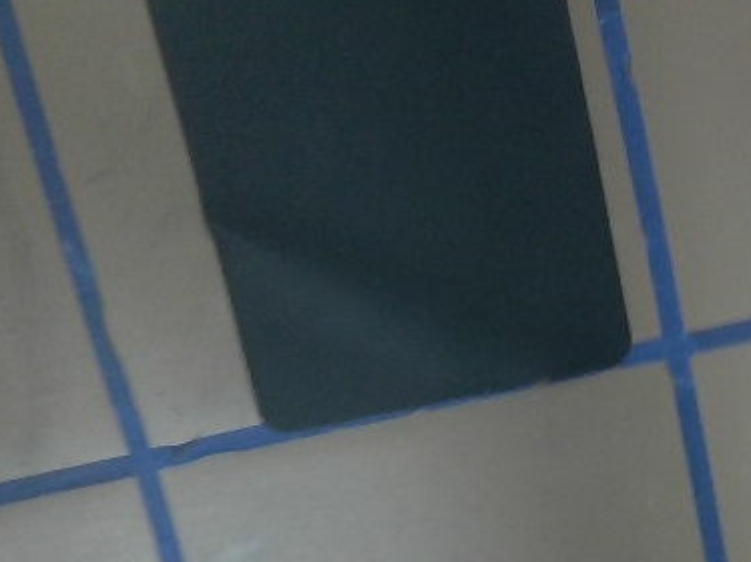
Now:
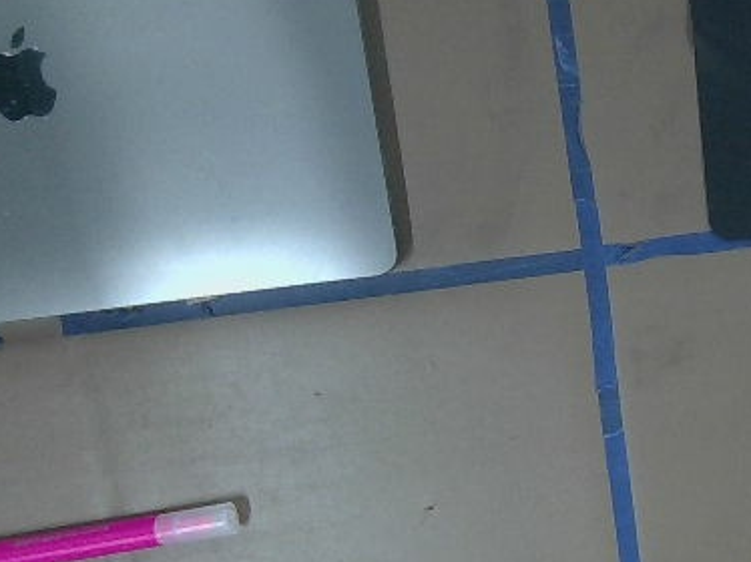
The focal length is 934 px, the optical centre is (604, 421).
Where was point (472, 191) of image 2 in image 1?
[4, 406]
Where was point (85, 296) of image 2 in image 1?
out of view
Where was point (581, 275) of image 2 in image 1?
[134, 482]
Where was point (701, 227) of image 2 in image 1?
[253, 421]
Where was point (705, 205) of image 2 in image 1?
[253, 398]
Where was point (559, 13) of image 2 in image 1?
[62, 216]
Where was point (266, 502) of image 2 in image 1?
out of view
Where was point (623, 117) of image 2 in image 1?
[149, 316]
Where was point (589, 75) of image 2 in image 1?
[105, 276]
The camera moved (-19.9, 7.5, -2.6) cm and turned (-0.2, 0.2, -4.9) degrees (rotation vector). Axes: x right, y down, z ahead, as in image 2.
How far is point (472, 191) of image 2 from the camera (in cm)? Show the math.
Match in image 1: (4, 406)
Lens distortion: small
With the camera's turn undone = (4, 406) rotated by (0.2, -0.2, 4.9) degrees = (3, 351)
Shift in x = 3 - 472 = -469 px
Pixels from centre = 3 - 604 = -601 px
Depth = (focal length * move right - pixels from centre * move ahead) / shift = (934 * (-19.9) - (-601) * (-2.6)) / (-469) = (-18586.6 - 1562.6) / (-469) = -20149.2 / (-469) = 43.0 cm
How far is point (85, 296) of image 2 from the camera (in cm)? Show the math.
Match in image 1: out of view, so can't triangulate
Estimated depth ≈ 42.6 cm
